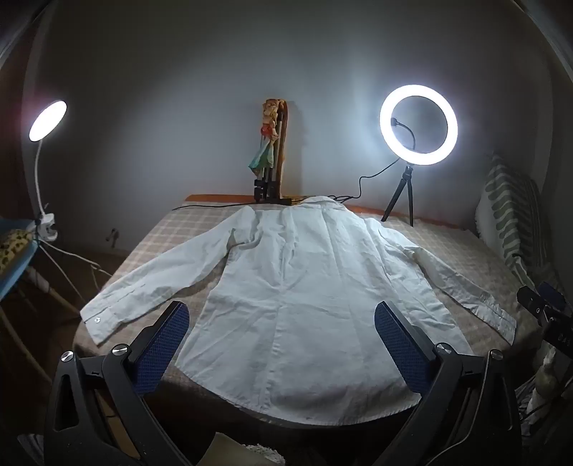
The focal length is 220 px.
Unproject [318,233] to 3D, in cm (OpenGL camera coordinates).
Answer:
(8.3, 1.1, -52.4)

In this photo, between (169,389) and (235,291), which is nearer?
(169,389)

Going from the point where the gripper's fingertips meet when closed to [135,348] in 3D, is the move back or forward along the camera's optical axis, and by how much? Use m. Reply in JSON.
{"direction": "back", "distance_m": 0.066}

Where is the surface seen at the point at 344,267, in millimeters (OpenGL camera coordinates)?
(121, -58, -425)

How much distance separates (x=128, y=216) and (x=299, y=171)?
761mm

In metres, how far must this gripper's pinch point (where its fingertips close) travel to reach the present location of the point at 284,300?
0.225

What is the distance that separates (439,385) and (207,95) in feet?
2.601

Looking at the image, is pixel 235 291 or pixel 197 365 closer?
pixel 197 365

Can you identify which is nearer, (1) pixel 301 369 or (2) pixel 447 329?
(1) pixel 301 369

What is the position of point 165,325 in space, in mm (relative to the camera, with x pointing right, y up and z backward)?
(-53, -39, -83)

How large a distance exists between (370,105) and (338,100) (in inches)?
4.20

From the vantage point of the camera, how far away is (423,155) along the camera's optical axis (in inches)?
22.03

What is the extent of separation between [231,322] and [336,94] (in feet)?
2.251

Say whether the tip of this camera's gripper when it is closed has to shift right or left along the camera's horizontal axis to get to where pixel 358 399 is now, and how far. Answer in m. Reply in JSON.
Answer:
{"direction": "right", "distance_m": 0.093}

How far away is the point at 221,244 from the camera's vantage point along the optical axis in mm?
440

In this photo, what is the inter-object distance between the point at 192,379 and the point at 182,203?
57.9cm

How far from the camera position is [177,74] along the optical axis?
0.523 meters

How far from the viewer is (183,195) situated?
29.89 inches

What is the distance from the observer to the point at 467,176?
2.214 ft

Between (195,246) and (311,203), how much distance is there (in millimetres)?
374

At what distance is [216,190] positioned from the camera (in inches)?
29.52

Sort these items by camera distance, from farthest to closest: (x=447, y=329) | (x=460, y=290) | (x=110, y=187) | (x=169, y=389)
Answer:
1. (x=110, y=187)
2. (x=460, y=290)
3. (x=447, y=329)
4. (x=169, y=389)

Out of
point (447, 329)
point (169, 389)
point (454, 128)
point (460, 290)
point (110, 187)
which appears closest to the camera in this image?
point (169, 389)

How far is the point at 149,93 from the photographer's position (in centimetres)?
54.7

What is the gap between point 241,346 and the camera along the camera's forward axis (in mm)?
266

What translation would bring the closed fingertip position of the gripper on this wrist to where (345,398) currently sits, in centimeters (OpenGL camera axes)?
(7.6, -16.0, -8.0)

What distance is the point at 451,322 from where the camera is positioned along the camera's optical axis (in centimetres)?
30.2
